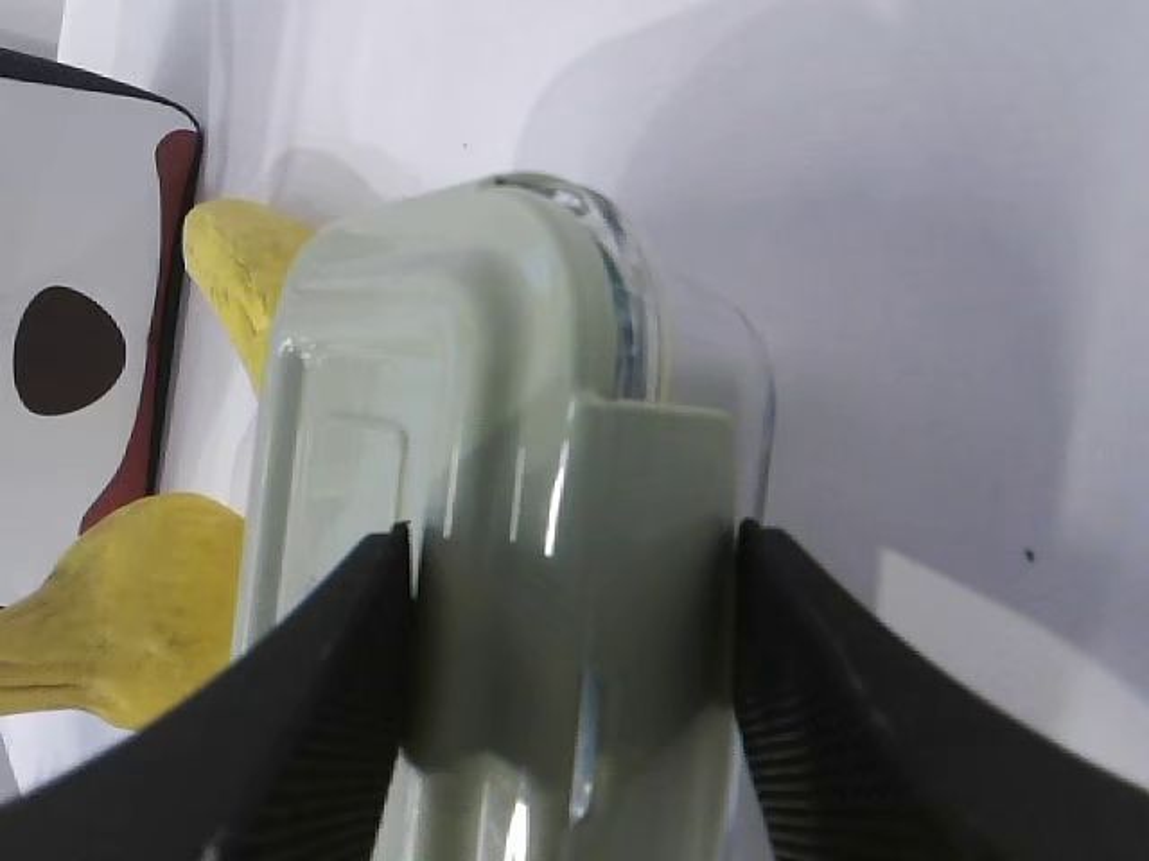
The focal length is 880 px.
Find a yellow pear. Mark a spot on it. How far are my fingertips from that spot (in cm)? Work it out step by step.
Where the fingertips would meet: at (569, 582), depth ≈ 12.1 cm
Yellow pear: at (126, 628), depth ≈ 27.4 cm
Forward = object depth - fingertip depth = 27.4 - 12.1 = 15.3 cm
Right of the fingertips ≈ -13.8 cm
Down from the fingertips ≈ 4.6 cm
Total distance = sqrt(forward^2 + right^2 + down^2) = sqrt(15.3^2 + (-13.8)^2 + 4.6^2) = 21.1 cm
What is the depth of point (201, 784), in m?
0.065
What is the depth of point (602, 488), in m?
0.109
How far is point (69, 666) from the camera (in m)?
0.271
